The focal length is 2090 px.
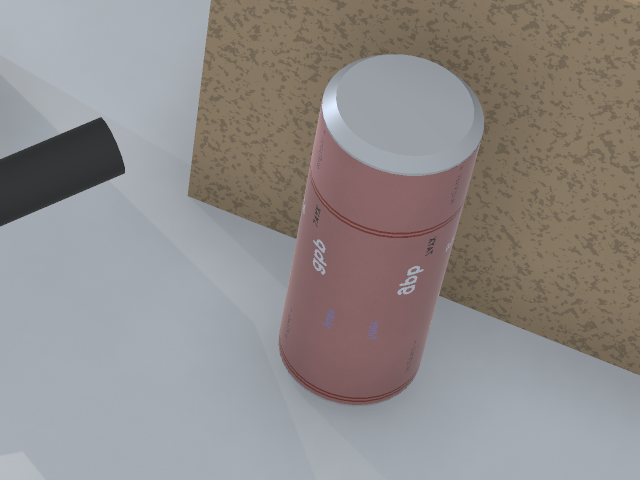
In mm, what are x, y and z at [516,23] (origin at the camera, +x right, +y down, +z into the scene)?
(65, -71, 686)

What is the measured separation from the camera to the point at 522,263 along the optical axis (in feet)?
2.511

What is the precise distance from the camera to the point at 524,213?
0.747 metres

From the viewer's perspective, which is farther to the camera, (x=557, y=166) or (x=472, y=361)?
(x=472, y=361)

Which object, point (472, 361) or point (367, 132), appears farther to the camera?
point (472, 361)

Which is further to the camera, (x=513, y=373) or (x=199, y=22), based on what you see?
(x=199, y=22)

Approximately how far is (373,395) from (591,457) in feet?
0.271

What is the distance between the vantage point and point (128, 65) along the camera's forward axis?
0.854 m

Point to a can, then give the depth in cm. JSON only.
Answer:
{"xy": [377, 226], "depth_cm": 67.7}

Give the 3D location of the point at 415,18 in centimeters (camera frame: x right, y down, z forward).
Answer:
(3.2, -7.4, 70.2)

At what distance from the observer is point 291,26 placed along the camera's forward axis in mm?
727

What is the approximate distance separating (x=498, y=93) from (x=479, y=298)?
0.105 metres

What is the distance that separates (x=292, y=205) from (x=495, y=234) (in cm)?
8.2

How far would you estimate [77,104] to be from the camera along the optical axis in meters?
0.836

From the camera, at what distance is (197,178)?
2.633ft

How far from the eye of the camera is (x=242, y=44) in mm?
742

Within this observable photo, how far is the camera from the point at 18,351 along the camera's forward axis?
2.474ft

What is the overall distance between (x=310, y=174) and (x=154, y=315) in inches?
4.34
